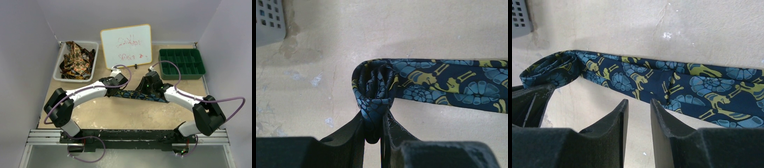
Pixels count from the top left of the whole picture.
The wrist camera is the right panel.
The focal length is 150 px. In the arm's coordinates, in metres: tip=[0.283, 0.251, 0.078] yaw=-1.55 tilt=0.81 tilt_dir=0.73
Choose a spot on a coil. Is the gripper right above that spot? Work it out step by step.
Coil: pixel (549, 68)
Spot straight below the gripper: (662, 88)
Offset right in the image ~ -0.168 m
Offset up in the image ~ 0.015 m
Image right, in the arm's axes = (cos(yaw), sin(yaw)) = (cos(-1.55), sin(-1.55)) = (0.021, -1.000)
Image up, in the arm's axes = (-sin(yaw), cos(yaw)) = (1.000, 0.021)
Move = offset right * image right + offset up * image up = -0.168 * (0.021, -1.000) + 0.015 * (1.000, 0.021) = (0.011, 0.168) m
Target = tip + move = (0.283, 0.251) + (0.011, 0.168) = (0.294, 0.419) m
Length of the move = sqrt(0.011**2 + 0.168**2) = 0.168 m
Lined up (within 0.02 m)? 0.168 >= 0.02, so no
